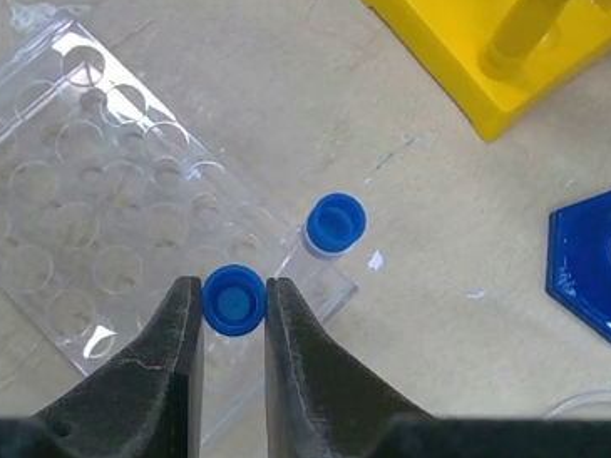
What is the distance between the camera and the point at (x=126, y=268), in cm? About 24.5 cm.
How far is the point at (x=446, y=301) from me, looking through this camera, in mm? About 259 mm.
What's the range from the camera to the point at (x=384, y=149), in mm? About 272 mm.
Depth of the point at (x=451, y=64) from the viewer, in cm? About 27.3 cm.
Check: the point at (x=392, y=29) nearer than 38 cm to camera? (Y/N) Y.
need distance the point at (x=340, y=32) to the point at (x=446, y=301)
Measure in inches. About 4.3 in.
